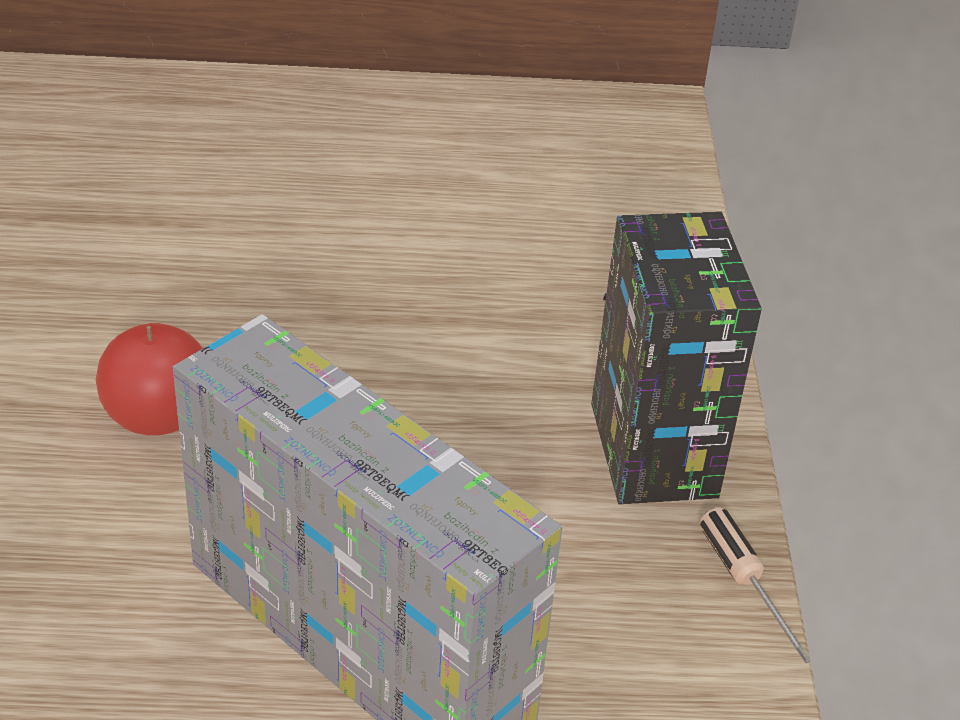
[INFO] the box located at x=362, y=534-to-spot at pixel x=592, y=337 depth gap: 33.9 cm.
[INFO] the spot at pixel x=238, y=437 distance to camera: 81.6 cm.
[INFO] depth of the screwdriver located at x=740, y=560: 93.9 cm.
